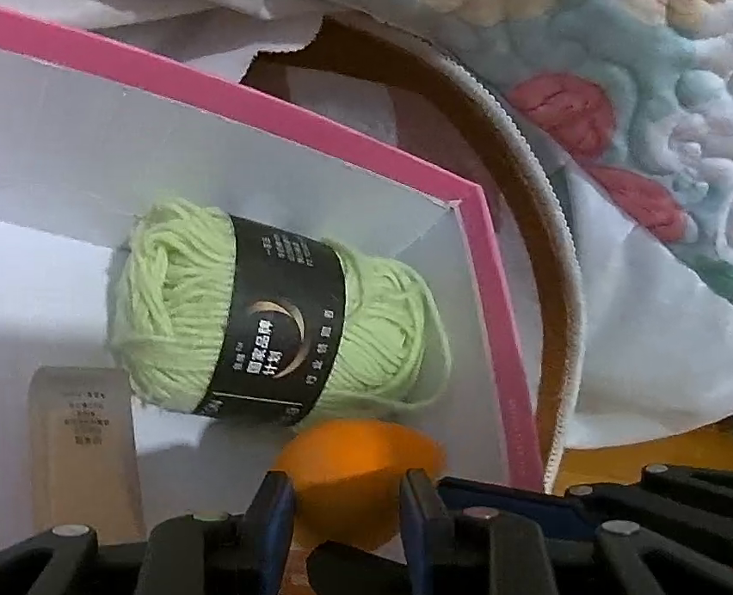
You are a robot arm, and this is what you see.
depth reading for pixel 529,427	20.0 centimeters
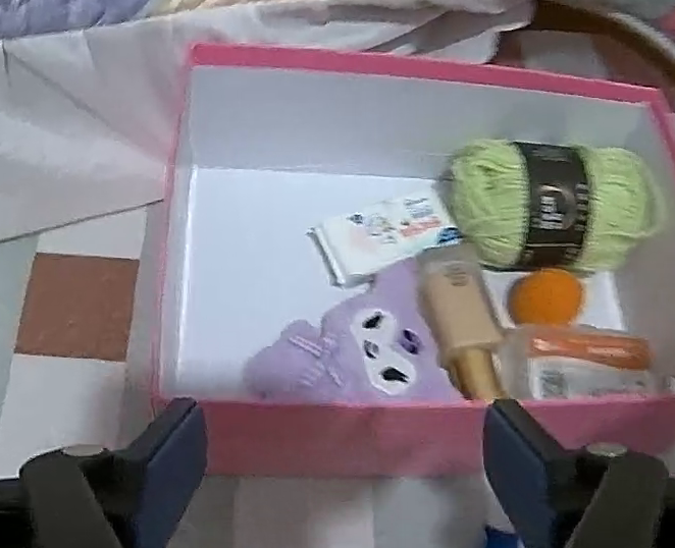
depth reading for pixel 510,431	12.7 centimeters
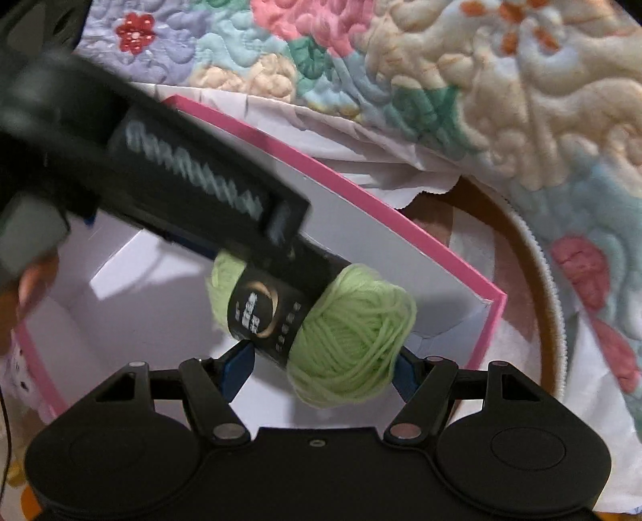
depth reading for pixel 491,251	19.1 centimeters
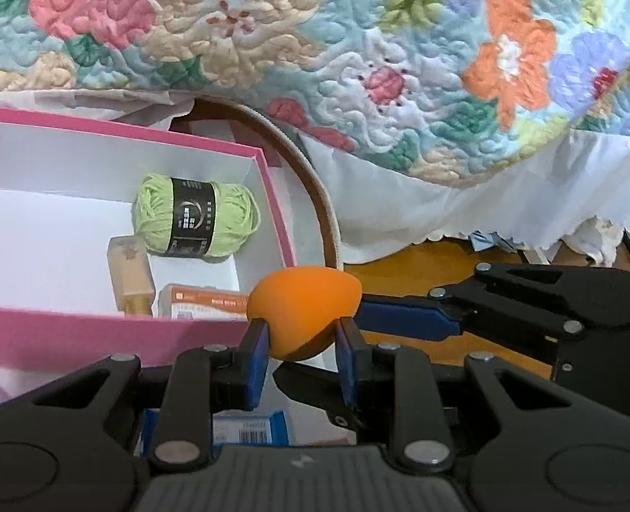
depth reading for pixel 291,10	30.9 centimeters
